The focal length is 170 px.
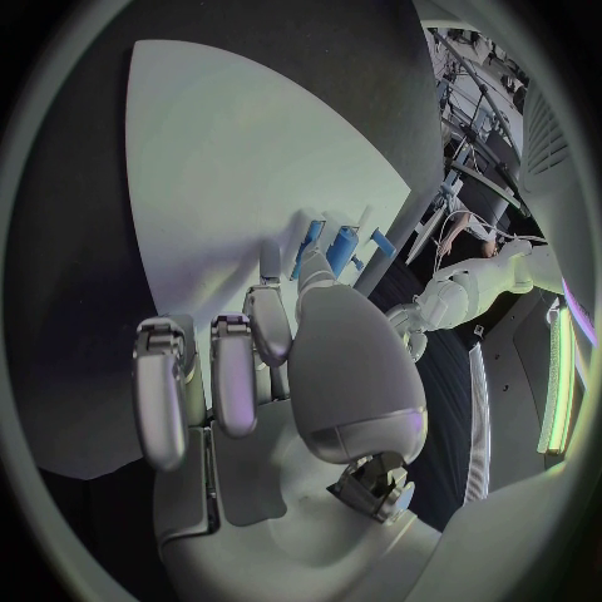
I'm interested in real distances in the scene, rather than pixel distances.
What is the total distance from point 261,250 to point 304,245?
37 millimetres

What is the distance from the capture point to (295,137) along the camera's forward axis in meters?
0.085

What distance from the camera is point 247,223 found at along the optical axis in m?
0.104

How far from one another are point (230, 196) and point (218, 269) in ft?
0.139

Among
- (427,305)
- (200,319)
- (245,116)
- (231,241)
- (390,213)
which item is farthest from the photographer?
(427,305)

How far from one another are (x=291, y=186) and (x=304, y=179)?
0.011 meters

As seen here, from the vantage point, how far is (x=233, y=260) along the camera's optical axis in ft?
0.377

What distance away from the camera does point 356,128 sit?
0.106 m

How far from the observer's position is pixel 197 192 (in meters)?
0.070

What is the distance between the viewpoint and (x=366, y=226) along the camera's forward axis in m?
0.217

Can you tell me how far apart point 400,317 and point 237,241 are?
1.322 feet

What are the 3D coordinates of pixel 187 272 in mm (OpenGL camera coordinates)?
(-69, 14, -93)

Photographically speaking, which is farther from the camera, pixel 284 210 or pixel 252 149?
pixel 284 210

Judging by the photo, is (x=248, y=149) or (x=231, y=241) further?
(x=231, y=241)

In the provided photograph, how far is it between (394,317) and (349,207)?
0.311 m

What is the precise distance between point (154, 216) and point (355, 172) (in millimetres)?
160

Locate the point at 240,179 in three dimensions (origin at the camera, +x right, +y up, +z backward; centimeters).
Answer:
(-3.1, 5.3, -8.2)

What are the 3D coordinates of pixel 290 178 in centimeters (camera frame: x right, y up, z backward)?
(-0.4, 6.5, -10.2)

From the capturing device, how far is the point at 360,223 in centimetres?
20.4

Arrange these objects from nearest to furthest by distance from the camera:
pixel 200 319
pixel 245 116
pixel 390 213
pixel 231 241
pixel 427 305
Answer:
pixel 245 116 → pixel 231 241 → pixel 200 319 → pixel 390 213 → pixel 427 305

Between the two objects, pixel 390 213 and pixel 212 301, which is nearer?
pixel 212 301

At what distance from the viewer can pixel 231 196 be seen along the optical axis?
84 mm

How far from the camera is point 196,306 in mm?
115
